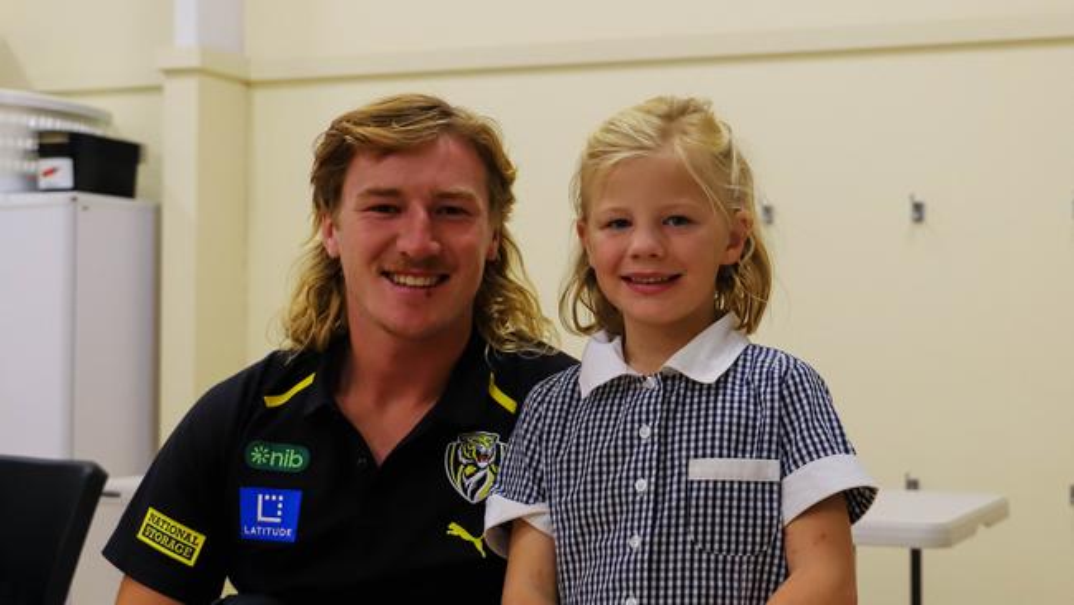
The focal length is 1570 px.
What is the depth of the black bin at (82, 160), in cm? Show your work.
Opposite edges: (35, 158), (138, 167)
True span ≈ 33.3 cm
Apparent span = sqrt((138 - 35)^2 + (167 - 158)^2) = 103 px
Depth = focal length * true span / apparent span = 1570 * 33.3 / 103 = 507.6 cm
